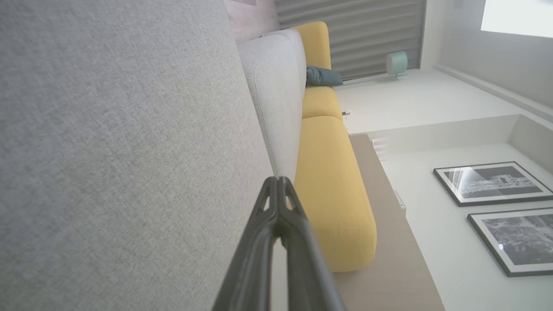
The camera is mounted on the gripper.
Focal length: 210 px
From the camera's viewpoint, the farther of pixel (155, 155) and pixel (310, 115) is pixel (310, 115).
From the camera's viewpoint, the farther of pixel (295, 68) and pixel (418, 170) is pixel (418, 170).
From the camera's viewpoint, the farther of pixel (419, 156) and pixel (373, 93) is pixel (373, 93).
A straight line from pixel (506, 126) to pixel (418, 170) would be 3.0 ft long.
